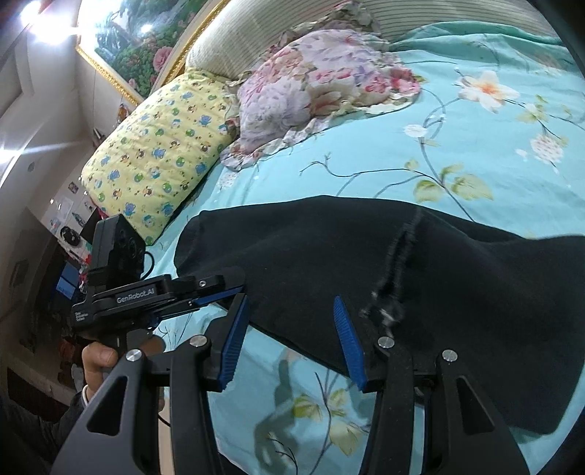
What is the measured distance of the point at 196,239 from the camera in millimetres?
341

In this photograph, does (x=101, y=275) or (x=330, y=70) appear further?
(x=330, y=70)

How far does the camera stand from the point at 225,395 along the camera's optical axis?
19.4 cm

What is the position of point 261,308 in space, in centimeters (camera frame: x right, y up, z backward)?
(-3.0, -6.7, -21.9)

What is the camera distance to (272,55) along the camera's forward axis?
399 millimetres

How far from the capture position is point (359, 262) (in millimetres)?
183

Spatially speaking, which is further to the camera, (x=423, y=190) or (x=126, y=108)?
(x=126, y=108)

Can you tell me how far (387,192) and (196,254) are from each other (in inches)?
11.18

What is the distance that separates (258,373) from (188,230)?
27.0cm

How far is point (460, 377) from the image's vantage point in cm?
5.1

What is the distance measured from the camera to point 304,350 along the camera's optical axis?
17.8 centimetres

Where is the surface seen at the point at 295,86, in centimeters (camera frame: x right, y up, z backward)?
(0.9, 30.7, -37.0)

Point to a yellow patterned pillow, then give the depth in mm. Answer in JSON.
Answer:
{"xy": [157, 161], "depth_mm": 485}

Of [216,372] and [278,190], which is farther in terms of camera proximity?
[278,190]

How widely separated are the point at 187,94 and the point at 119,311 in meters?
0.649

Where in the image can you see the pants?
(457,292)

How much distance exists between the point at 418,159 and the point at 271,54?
441 millimetres

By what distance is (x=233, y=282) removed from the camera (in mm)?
193

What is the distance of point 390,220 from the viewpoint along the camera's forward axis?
17.5cm
